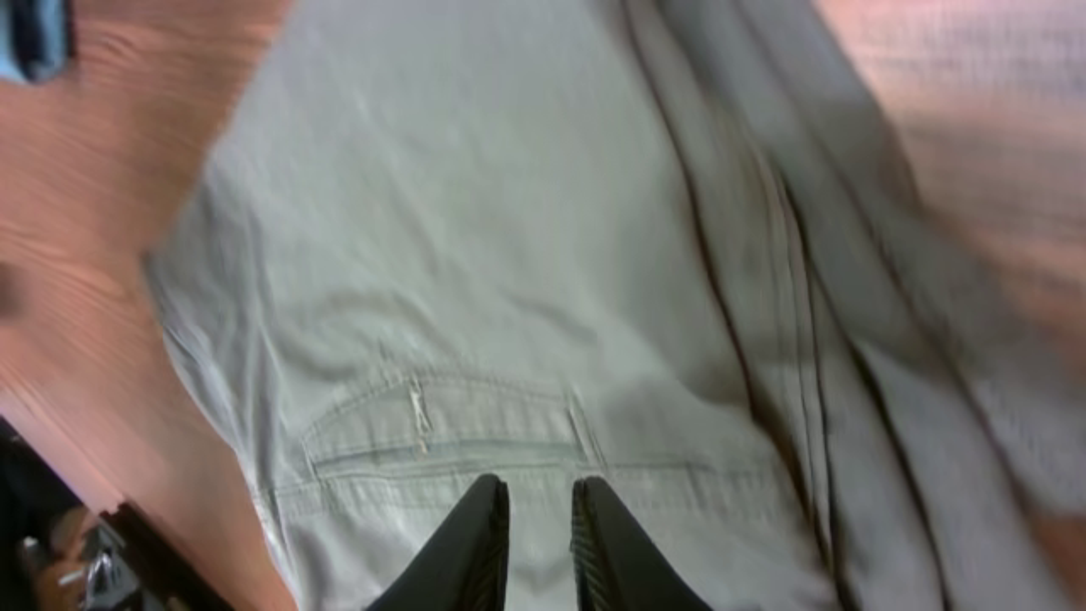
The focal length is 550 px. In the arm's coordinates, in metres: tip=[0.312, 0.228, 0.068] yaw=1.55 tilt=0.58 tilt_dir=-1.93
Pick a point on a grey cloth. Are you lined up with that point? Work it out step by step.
Grey cloth: pixel (552, 260)
Spot straight below the gripper: (677, 371)
Offset right in the picture: about -0.043 m
Offset up in the picture: about 0.028 m
Picture right, in the arm's axes = (cos(yaw), sin(yaw)) = (cos(1.55), sin(1.55)) = (0.021, 1.000)
Picture up, in the arm's axes = (-sin(yaw), cos(yaw)) = (-1.000, 0.021)
Move = offset right * picture right + offset up * picture up = -0.043 * (0.021, 1.000) + 0.028 * (-1.000, 0.021) = (-0.029, -0.042) m
New position = tip + move = (0.312, 0.228) + (-0.029, -0.042) = (0.283, 0.186) m
Length of the move = sqrt((-0.029)^2 + (-0.042)^2) = 0.051 m
Lined up (within 0.02 m)? 0.051 >= 0.02, so no
